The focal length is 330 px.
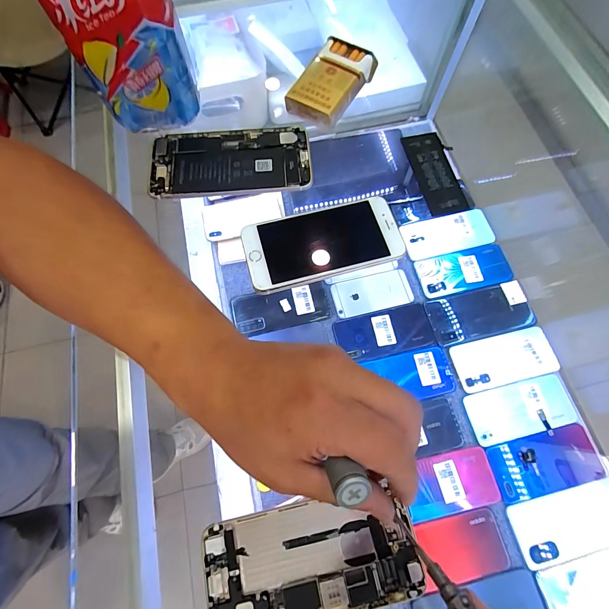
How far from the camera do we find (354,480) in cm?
15.1

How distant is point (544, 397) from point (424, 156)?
0.417 m

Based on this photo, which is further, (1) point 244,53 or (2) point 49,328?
(2) point 49,328

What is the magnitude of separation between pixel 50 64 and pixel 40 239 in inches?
64.90

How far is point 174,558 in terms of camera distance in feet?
3.221

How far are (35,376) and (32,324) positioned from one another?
19.6 cm

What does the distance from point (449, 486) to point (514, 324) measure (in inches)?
10.88

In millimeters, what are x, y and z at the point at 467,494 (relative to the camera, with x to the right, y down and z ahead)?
(227, 265, 461)

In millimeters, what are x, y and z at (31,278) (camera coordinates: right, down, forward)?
(-186, -18, 226)

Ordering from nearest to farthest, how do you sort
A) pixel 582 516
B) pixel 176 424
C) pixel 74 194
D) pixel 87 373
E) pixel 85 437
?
pixel 74 194 < pixel 582 516 < pixel 85 437 < pixel 87 373 < pixel 176 424

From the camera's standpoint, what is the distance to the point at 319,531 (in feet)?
0.727

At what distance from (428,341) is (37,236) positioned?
503 millimetres

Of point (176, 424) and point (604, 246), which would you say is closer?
point (604, 246)

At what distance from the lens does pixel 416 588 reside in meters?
0.207

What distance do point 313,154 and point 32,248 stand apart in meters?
0.592

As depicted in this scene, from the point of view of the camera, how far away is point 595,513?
46.6 cm

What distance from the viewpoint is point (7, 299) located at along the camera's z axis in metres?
1.256

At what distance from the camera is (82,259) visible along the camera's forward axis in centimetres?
21.2

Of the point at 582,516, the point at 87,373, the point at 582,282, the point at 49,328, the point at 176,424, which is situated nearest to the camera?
the point at 582,516

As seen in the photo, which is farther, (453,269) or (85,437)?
(85,437)

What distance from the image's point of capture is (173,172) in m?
0.324

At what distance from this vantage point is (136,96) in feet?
0.995

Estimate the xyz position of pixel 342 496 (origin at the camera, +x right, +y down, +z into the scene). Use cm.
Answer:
(1.8, 8.8, 15.1)
